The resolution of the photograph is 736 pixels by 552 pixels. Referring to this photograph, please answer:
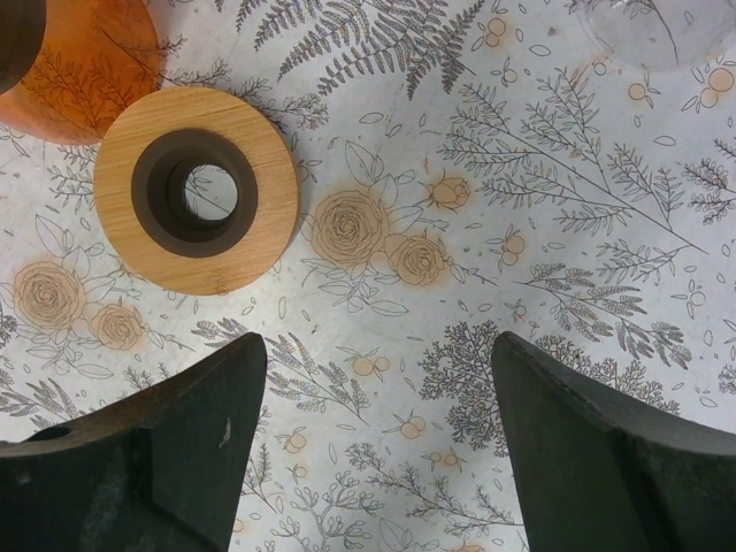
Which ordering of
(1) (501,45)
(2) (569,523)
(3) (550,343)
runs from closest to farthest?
1. (2) (569,523)
2. (1) (501,45)
3. (3) (550,343)

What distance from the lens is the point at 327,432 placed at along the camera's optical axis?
0.289 meters

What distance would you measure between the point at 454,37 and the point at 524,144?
0.210ft

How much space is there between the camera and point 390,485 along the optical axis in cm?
29.4

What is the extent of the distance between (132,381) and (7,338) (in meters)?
0.074

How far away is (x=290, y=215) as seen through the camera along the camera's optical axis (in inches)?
9.54

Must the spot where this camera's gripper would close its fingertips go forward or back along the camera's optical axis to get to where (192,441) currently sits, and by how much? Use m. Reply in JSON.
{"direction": "back", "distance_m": 0.056}

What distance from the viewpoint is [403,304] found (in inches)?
10.77

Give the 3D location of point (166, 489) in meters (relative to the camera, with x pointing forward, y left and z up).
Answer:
(0.083, 0.033, -0.035)

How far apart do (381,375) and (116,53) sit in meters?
0.208

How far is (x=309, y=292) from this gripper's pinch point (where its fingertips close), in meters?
0.130

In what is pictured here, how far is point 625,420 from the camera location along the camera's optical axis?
79mm

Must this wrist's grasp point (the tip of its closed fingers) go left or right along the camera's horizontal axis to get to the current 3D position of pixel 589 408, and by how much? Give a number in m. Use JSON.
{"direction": "right", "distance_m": 0.035}

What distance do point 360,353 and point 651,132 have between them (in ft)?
0.633

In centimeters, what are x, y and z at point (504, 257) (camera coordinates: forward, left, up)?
(26.7, -7.4, 1.0)

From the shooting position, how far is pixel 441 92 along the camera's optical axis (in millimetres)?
253

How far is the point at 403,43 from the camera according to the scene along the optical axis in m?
0.249

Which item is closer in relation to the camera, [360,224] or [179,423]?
[179,423]

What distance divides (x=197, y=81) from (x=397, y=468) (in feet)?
0.788

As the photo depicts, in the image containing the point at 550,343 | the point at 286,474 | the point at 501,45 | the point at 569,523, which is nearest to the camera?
the point at 569,523

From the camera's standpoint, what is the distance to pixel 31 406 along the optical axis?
29.3cm

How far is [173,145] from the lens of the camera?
238mm

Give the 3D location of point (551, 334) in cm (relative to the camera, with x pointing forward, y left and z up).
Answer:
(27.4, -10.2, -3.2)

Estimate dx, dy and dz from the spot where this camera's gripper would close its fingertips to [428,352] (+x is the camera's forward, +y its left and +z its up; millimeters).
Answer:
(129, -31, -23)

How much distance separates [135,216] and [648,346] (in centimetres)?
28.1
